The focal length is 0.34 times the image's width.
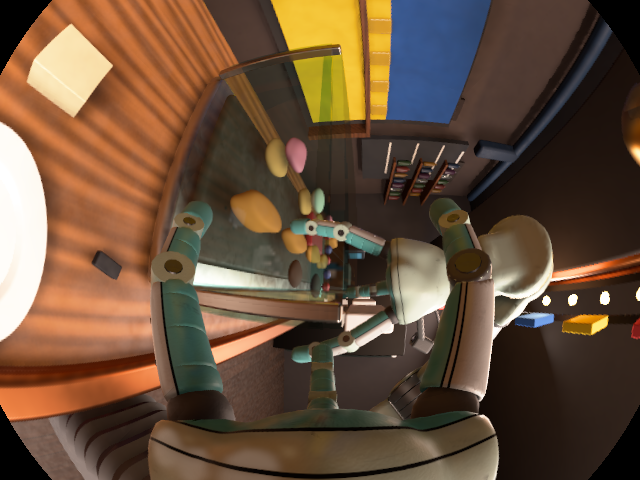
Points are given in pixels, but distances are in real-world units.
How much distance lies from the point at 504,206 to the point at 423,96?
1.306m

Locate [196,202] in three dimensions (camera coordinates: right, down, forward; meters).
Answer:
(-0.070, -0.021, 0.108)

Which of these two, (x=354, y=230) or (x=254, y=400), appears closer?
(x=354, y=230)

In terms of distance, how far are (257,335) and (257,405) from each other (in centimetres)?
305.3

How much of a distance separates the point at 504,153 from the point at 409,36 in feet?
6.787

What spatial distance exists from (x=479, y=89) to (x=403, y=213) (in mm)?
2928

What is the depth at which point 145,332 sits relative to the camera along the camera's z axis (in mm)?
299

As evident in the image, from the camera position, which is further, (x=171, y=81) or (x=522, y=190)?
(x=522, y=190)

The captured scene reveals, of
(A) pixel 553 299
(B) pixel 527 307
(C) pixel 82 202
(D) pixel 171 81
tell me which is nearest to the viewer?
(C) pixel 82 202

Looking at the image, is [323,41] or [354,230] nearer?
[354,230]

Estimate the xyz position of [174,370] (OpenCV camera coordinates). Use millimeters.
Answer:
(-37, 33, 39)

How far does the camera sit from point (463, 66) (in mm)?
1176

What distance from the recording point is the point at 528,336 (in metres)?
1.802

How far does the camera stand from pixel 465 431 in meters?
0.023

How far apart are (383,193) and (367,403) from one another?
4.362m

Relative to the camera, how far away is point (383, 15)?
91.5 cm

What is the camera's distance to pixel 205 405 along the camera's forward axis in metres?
0.036

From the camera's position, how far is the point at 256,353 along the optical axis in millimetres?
2824

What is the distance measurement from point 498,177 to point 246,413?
5.479 metres

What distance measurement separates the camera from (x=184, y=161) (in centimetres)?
36.8

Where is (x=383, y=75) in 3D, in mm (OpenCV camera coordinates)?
(576, -1492, 1512)

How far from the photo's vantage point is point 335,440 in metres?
0.018

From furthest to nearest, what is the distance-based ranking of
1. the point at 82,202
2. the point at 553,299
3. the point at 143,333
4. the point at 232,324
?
the point at 553,299
the point at 232,324
the point at 143,333
the point at 82,202
